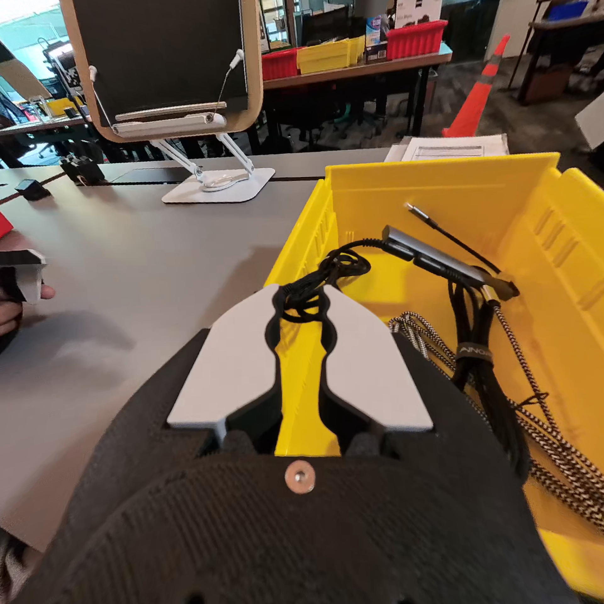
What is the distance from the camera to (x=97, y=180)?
72.1 cm

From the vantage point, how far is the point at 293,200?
47.3 cm

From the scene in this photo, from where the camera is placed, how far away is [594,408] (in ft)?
0.506

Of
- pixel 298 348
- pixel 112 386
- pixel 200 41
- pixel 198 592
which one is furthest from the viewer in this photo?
pixel 200 41

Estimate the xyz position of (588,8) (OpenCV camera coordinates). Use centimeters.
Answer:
(292.5, -298.9, 258.5)

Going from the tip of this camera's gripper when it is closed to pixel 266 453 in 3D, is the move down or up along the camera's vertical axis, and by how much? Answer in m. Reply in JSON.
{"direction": "down", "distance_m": 0.118}

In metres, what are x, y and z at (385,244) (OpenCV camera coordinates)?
(0.064, -0.044, 0.194)

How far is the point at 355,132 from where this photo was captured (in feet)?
10.354

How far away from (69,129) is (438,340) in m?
3.144

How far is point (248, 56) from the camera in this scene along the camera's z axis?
1.160 feet

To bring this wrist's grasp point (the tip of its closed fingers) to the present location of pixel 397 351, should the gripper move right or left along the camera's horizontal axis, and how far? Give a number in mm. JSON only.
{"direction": "right", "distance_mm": 33}

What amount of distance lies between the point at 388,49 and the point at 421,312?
1.713 meters

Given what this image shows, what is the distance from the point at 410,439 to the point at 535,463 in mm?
165

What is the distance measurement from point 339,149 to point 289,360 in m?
2.962

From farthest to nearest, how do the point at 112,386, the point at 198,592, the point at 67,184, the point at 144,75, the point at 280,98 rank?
the point at 280,98 > the point at 67,184 > the point at 144,75 > the point at 112,386 > the point at 198,592

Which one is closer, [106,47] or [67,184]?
[106,47]

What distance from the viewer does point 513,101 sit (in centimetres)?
313.7

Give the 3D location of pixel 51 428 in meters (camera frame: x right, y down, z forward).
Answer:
(-0.221, 0.112, 0.224)

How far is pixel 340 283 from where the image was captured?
0.293 meters

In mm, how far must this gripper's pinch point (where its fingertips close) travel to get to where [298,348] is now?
71

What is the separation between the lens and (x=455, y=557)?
0.041 metres

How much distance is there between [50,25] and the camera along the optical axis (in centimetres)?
432.9

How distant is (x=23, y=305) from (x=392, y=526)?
51.7cm

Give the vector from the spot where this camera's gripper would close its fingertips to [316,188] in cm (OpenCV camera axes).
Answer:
(1.5, -10.6, 10.6)

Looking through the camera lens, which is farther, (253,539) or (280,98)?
(280,98)

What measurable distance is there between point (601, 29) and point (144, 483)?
489.3 centimetres
